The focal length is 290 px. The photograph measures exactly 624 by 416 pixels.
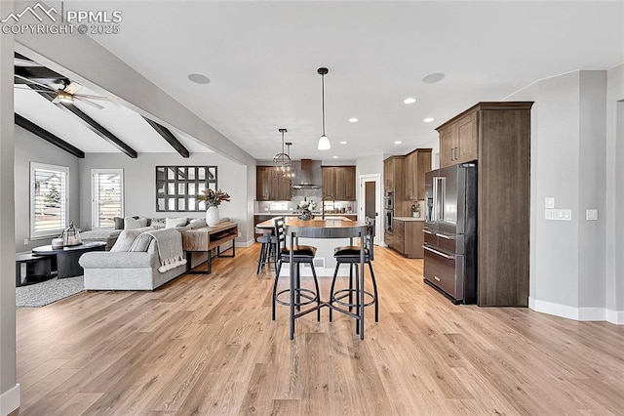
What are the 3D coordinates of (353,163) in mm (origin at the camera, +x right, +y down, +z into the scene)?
(1361, -1457, 9641)

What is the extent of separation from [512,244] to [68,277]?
6753 mm

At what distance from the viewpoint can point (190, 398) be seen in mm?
1903

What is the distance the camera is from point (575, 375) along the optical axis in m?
2.16

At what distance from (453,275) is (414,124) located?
2840mm

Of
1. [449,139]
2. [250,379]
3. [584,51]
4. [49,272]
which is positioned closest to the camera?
[250,379]

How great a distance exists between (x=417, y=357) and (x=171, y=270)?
389cm

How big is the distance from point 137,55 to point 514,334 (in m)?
4.49

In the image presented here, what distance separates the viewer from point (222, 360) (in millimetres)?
2369

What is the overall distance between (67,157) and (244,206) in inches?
191

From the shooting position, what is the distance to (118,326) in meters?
3.04

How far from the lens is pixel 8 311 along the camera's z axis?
1739 millimetres

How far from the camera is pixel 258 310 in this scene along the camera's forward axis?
3510 mm

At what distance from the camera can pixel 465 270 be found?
3.67 meters

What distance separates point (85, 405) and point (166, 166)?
7453mm

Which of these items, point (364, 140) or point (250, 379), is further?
point (364, 140)

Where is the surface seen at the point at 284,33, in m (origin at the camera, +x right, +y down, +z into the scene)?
(-0.23, -1.43, 2.41)

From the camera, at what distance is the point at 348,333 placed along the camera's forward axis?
9.38ft

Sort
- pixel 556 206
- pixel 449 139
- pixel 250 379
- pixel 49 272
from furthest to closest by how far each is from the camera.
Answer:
pixel 49 272 > pixel 449 139 > pixel 556 206 > pixel 250 379

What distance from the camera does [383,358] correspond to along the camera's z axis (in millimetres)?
2389

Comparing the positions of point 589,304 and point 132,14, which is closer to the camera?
point 132,14

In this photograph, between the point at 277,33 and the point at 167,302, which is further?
the point at 167,302

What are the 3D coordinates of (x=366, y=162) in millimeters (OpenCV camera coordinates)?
(1616, -1354, 8766)
